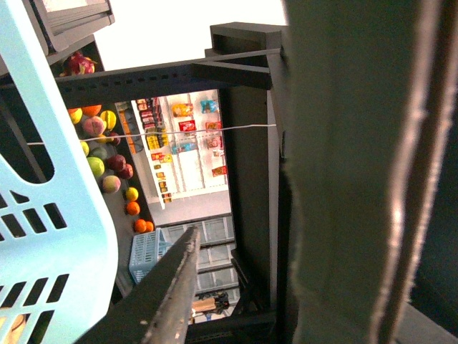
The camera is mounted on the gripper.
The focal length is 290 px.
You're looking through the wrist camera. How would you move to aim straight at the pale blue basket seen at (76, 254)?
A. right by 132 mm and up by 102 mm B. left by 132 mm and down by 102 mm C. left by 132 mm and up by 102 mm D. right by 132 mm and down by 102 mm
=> B
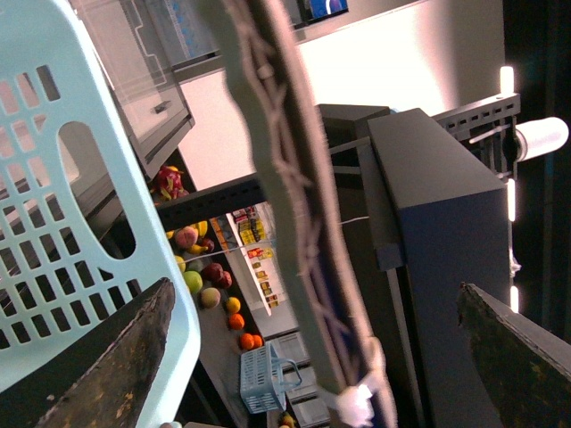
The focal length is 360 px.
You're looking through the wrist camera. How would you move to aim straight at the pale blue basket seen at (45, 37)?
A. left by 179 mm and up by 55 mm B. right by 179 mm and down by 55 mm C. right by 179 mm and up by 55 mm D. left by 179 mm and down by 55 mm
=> A
